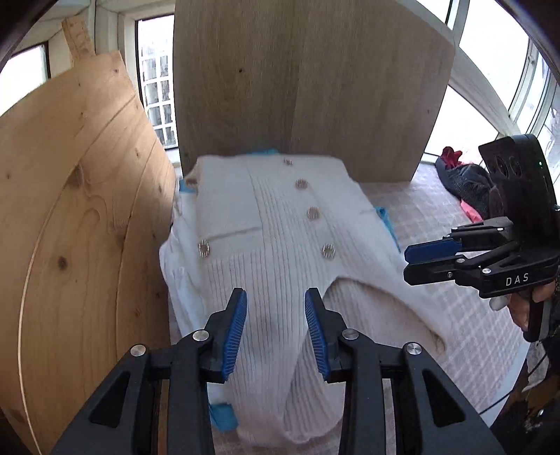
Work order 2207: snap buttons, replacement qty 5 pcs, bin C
**ok so the pale wooden board near (308,88) and the surface at (431,210), which one is further away from the camera in this shot**
the surface at (431,210)

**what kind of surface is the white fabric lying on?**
a light tiled or grid-patterned surface

**What distance is the surface at (155,288) from the camera at (inches)? No need to be exact. Say it as you would aloud.**
eight inches

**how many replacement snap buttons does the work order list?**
The work order lists 5 pcs of replacement snap buttons.

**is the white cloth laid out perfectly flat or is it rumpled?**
rumpled, with loose folds

**Now find how far the pale wooden board near (308,88) is from the surface at (247,420). (Unit: inches) No need to be exact. Say it as you would aloud.**
thirteen inches

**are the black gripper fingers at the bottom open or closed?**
open

**depth check: the surface at (234,330) vs the surface at (286,126), which is farther**
the surface at (286,126)

